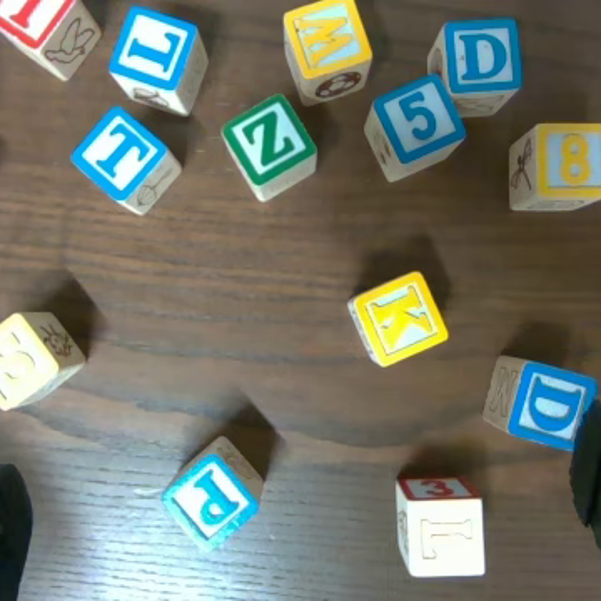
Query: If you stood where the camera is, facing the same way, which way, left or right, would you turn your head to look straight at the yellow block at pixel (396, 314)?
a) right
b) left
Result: a)
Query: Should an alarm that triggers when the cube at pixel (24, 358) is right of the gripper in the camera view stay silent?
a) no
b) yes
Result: b)
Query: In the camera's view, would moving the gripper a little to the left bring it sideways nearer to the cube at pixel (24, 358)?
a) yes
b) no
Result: a)
